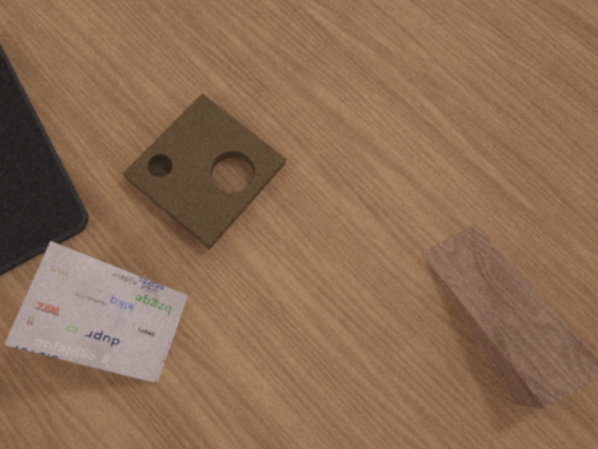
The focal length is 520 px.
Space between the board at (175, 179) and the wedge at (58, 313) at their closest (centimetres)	3
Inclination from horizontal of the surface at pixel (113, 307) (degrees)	43
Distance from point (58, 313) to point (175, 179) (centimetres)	10
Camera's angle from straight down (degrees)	16
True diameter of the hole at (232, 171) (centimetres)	3
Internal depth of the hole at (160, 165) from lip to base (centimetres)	1
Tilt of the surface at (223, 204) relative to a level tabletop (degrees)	0
